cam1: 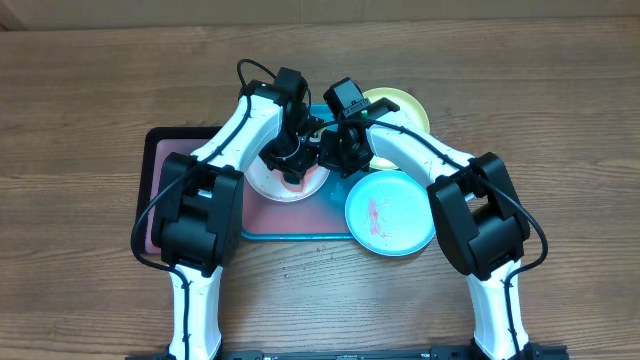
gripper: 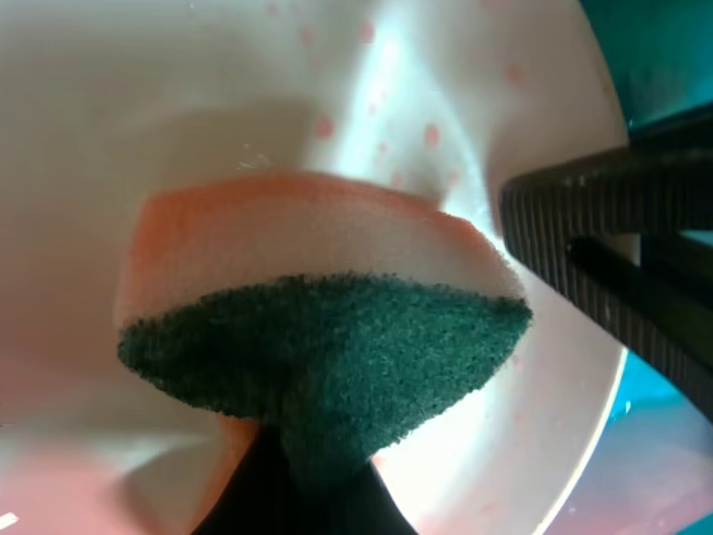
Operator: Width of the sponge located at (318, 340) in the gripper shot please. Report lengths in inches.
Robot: 2.2
